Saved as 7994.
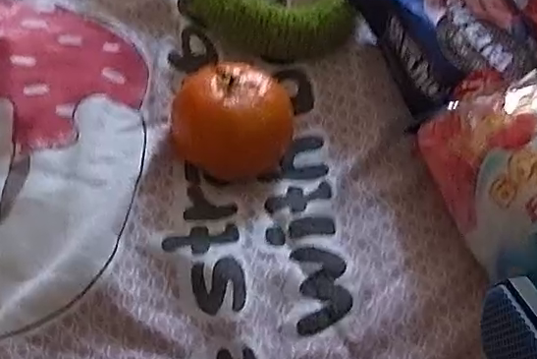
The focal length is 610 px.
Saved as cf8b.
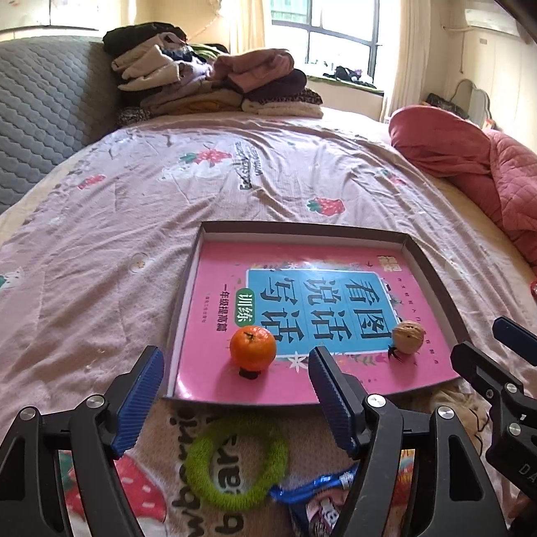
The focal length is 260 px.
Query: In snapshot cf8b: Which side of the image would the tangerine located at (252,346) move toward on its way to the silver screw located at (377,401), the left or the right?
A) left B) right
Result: B
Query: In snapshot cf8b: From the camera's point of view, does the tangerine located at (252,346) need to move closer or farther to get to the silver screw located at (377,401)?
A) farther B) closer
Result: B
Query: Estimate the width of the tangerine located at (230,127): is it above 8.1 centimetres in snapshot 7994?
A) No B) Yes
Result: A
